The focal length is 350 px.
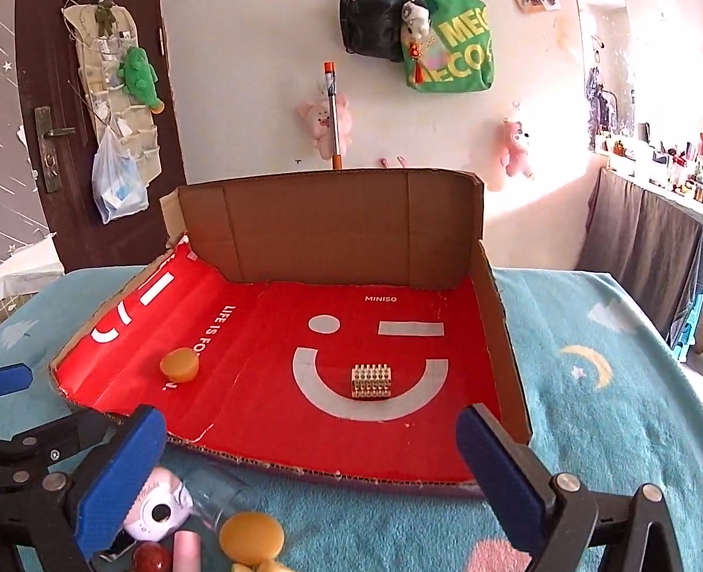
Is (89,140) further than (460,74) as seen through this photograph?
No

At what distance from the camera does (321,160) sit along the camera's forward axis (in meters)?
1.361

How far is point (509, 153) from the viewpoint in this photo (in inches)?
47.37

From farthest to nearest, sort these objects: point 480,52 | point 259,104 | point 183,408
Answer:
1. point 259,104
2. point 480,52
3. point 183,408

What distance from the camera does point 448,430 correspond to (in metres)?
0.235

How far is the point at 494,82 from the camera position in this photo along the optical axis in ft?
3.691

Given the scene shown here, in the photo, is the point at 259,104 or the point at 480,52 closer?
the point at 480,52

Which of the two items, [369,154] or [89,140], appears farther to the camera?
[369,154]

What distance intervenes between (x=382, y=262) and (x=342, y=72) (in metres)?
1.104

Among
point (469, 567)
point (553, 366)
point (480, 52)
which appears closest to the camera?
point (469, 567)

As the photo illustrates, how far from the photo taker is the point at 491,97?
115.7 centimetres

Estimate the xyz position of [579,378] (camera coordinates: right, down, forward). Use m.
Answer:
(0.215, 0.081, 0.270)

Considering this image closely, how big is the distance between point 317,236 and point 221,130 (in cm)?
121.4

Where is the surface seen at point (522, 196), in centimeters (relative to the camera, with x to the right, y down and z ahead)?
(72.7, -38.0, 133.4)

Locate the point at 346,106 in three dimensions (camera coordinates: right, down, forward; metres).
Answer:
(-0.004, -0.675, 1.205)

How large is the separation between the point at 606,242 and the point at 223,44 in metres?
1.790

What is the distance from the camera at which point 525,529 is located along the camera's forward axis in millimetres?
61

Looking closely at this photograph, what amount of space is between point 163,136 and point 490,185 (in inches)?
53.48

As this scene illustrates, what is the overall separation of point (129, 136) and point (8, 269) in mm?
657

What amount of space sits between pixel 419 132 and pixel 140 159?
41.45 inches

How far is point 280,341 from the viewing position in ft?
1.092

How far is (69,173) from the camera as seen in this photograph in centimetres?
75.7

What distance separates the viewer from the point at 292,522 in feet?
0.592
